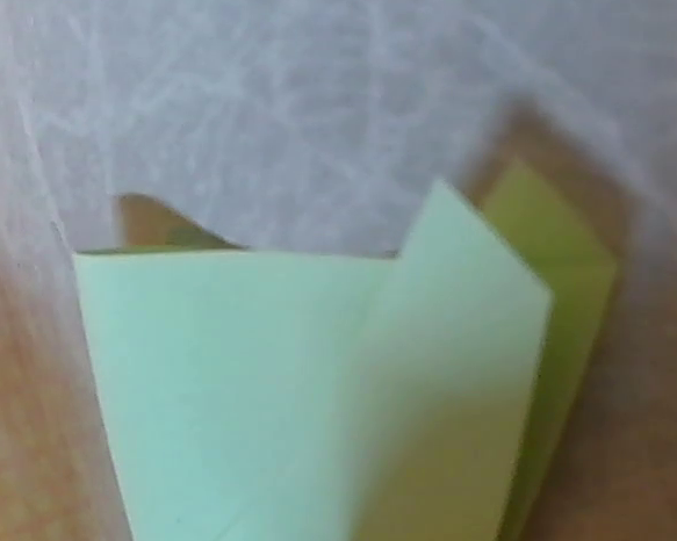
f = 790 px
Input: depth of the spot at (297,540)
Output: Maybe 10.1 centimetres.
Input: Quick one: depth of the spot at (218,521)?
Output: Estimated at 11.7 centimetres.
Input: What is the direct line distance between the spot at (218,521) and the spot at (74,520)?
Output: Roughly 8.4 centimetres in a straight line.
Input: How far off is the spot at (462,182) from whoever took this picture?
Output: Its depth is about 6.8 centimetres.
Input: Is the spot at (74,520) nearer than 45 centimetres to the camera or not?
Output: Yes
Input: Any idea how far the spot at (171,392) is from the spot at (197,128)?
Output: Approximately 4.2 centimetres.
Input: how far apart the spot at (144,318) and the spot at (462,182)
Output: The distance is about 6.5 centimetres.
